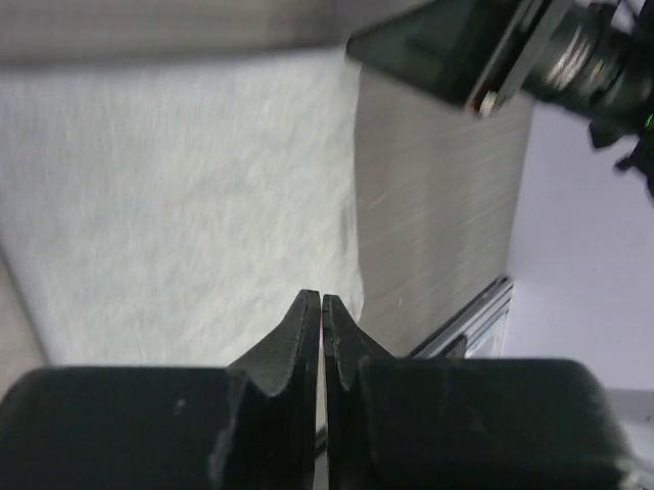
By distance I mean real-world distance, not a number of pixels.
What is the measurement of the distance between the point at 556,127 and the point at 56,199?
0.708 m

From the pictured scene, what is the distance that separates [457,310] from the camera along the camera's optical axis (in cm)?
63.9

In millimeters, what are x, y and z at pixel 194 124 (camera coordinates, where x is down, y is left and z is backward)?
(-74, 80, -239)

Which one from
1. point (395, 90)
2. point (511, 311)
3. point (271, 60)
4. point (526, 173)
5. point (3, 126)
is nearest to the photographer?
point (3, 126)

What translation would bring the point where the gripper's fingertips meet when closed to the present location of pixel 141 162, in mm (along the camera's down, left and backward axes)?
(-65, 101, -73)

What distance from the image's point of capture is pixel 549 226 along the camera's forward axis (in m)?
0.718

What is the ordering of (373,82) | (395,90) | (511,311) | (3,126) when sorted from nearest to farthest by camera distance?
(3,126), (373,82), (395,90), (511,311)

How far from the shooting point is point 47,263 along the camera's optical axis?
0.666ft

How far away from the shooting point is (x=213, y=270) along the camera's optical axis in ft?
0.901

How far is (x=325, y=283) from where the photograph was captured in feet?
1.206

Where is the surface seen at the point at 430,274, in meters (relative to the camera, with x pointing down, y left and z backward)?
(0.035, -0.135, -0.530)

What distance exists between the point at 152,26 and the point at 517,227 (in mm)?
719

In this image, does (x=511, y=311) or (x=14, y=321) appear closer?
(x=14, y=321)

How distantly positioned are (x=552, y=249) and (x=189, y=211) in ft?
2.275

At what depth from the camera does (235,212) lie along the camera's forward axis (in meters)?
0.276

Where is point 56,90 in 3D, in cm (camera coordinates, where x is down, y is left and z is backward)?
(-7.4, 12.7, -18.6)

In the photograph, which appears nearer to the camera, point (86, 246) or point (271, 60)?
point (86, 246)

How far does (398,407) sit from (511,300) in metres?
0.883

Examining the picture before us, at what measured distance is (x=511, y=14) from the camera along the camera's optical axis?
21.9 centimetres

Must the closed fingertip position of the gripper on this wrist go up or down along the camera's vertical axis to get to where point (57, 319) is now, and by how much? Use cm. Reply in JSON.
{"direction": "down", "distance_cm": 2.0}

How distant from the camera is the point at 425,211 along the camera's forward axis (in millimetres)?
474

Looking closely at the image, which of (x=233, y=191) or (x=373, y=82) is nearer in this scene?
(x=233, y=191)

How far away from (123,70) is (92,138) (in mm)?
38

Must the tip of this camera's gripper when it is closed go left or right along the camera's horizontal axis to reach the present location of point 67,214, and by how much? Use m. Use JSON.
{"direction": "left", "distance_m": 0.130}

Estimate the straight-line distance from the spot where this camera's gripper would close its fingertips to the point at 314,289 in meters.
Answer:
0.210

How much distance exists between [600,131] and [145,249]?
1.053 ft

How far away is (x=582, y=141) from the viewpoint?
2.092ft
